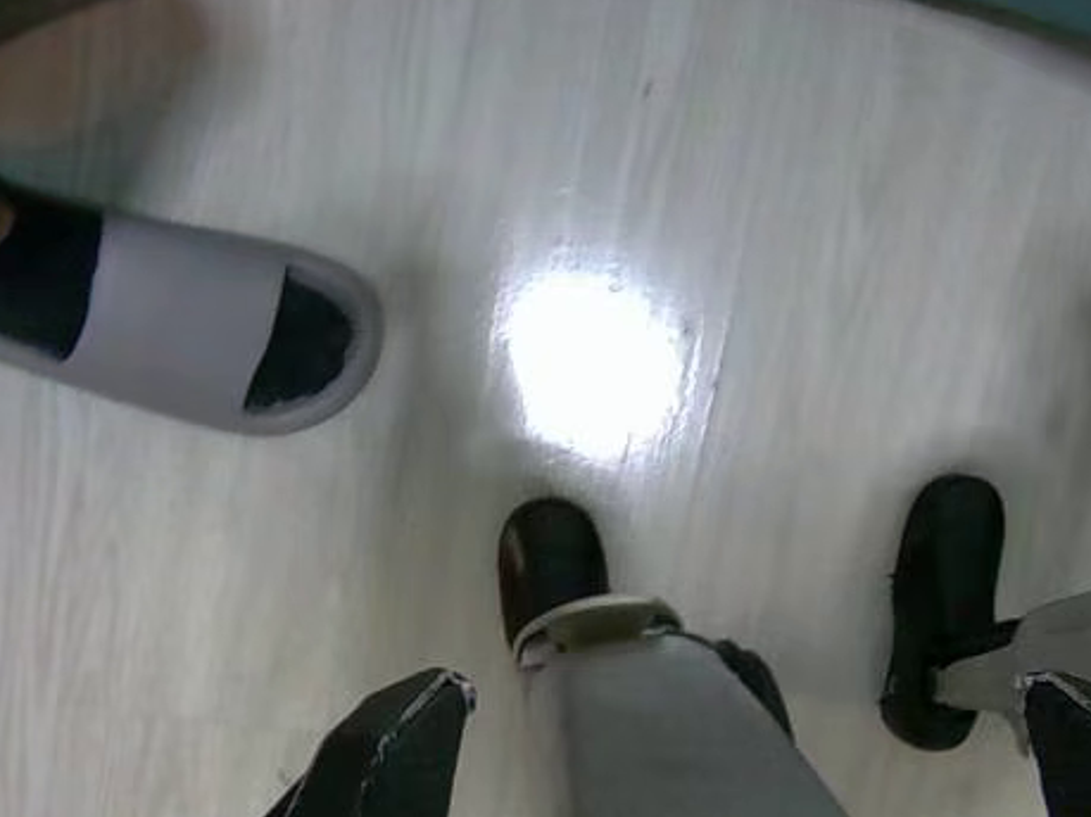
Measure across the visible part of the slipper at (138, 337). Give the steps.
Physical size ≈ 9.9 cm
Edges: (124, 400), (164, 224)
Apparent size = √((164 − 124)² + (400 − 224)²) = 180 px
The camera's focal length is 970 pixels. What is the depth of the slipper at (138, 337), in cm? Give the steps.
Distance from the camera = focal length × physical size / apparent size = 970 × 9.9 / 180 = 53.4 cm
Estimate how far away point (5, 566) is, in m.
0.57
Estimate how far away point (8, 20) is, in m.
0.50
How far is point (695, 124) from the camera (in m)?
0.58
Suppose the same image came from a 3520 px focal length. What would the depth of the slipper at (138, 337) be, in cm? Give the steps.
Distance from the camera = focal length × physical size / apparent size = 3520 × 9.9 / 180 = 193.6 cm
